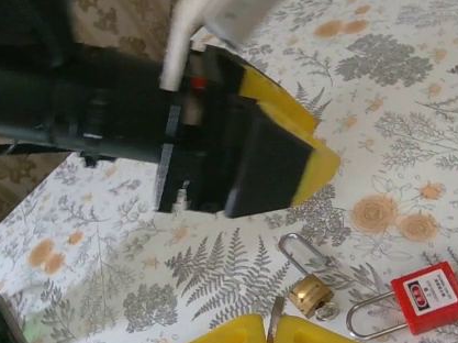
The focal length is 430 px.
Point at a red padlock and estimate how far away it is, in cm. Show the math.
Pixel: (432, 300)
Endpoints: (395, 279), (415, 333)
Size in pixels = √((415 − 395)² + (333 − 279)²) = 58 px
Physical size ≈ 4.1 cm
Depth = focal length × physical size ÷ size in pixels = 430 × 4.1 ÷ 58 = 30.4 cm
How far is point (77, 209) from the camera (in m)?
0.59
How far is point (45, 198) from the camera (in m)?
0.64
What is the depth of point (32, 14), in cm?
17.1
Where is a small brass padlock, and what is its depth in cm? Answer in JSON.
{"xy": [310, 295], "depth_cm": 35.4}
